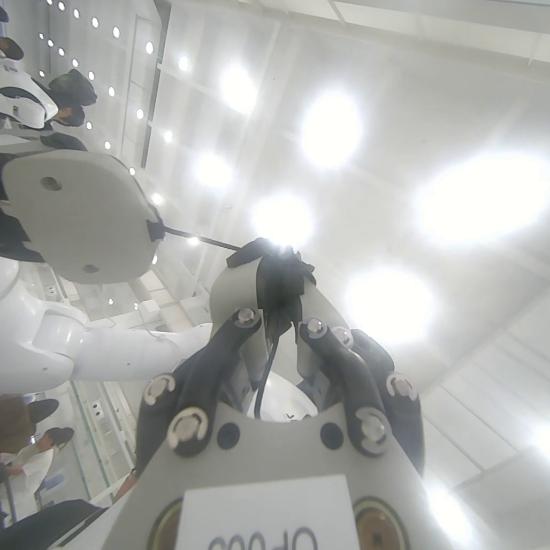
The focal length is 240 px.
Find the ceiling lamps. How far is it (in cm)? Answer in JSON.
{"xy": [331, 127], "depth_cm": 391.2}
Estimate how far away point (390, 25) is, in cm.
337.4
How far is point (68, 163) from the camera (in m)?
0.081
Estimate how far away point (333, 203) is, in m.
4.182
